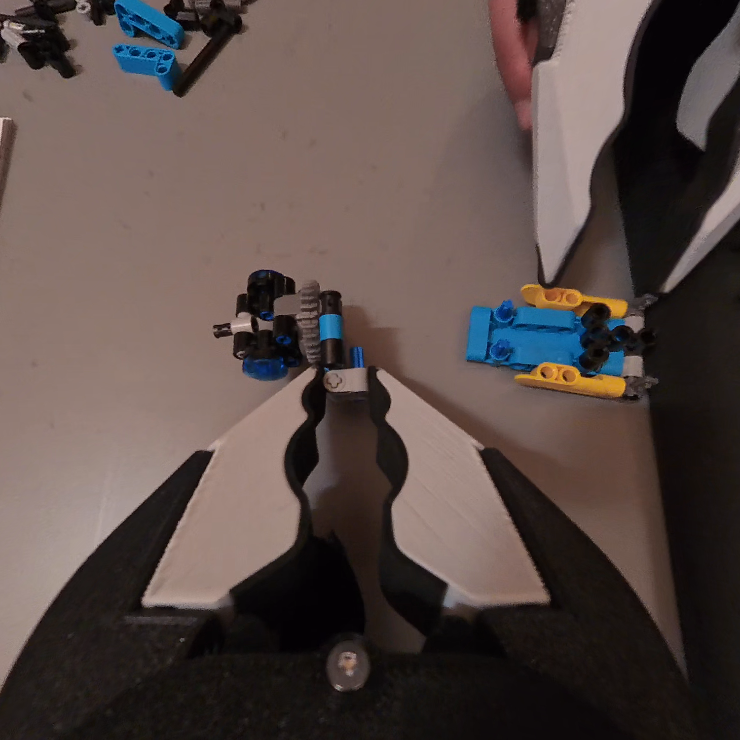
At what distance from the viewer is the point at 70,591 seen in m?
0.058

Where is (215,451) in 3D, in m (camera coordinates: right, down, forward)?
(-0.037, 0.020, 0.091)

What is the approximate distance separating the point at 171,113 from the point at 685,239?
8.86 inches

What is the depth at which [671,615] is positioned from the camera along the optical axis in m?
0.137

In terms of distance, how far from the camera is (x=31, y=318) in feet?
0.547

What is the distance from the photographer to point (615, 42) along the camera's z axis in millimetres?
114

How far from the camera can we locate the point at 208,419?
0.155 m

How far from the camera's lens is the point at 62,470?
0.146 metres

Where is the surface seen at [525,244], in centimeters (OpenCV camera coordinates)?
(6.7, -5.3, 18.6)

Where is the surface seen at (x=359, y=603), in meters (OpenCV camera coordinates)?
(-0.004, 0.085, 0.135)

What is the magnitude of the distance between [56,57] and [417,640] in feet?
1.018

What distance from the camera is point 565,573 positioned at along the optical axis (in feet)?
0.215

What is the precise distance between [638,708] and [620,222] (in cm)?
19.4

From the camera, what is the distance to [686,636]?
132 millimetres

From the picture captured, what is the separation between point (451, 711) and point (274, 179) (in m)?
0.205

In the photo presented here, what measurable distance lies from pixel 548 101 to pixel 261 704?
0.503ft

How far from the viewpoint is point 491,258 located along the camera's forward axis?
0.183m
